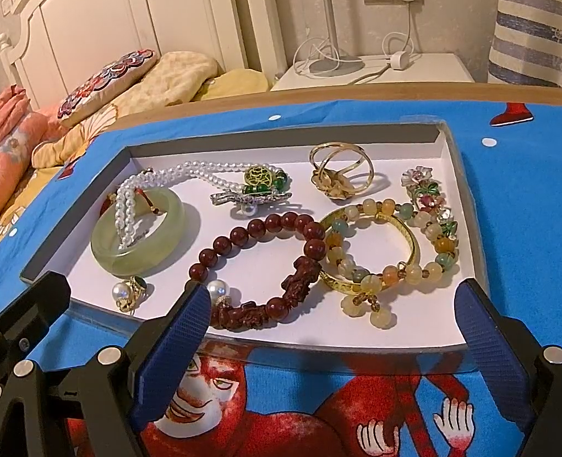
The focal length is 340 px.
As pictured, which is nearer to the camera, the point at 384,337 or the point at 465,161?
the point at 384,337

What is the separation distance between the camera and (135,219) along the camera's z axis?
0.847ft

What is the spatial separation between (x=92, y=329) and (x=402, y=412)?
7.41 inches

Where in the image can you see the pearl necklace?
(177, 172)

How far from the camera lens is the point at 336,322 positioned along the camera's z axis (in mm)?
162

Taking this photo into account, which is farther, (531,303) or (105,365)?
(531,303)

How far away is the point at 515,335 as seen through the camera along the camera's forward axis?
0.226ft

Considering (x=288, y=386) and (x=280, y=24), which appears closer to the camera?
(x=288, y=386)

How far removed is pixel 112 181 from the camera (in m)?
0.293

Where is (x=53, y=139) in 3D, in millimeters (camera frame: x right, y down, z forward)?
(-835, -289, 994)

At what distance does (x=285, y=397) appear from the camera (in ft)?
0.466

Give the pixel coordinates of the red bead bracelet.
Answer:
(260, 268)

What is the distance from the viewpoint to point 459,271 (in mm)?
161

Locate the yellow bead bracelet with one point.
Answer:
(387,273)

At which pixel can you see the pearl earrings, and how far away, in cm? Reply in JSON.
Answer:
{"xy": [127, 290], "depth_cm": 19.8}

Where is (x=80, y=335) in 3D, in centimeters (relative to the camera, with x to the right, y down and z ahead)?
(-13.7, 7.3, 19.2)

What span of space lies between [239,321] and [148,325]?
0.082 meters

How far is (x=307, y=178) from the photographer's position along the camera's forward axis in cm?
25.2

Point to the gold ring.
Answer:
(338, 163)

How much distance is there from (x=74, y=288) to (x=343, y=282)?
0.199 m

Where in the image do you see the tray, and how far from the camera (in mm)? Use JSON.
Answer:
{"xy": [448, 141], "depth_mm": 204}

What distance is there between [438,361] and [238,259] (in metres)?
0.131

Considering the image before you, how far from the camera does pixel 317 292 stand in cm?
17.7
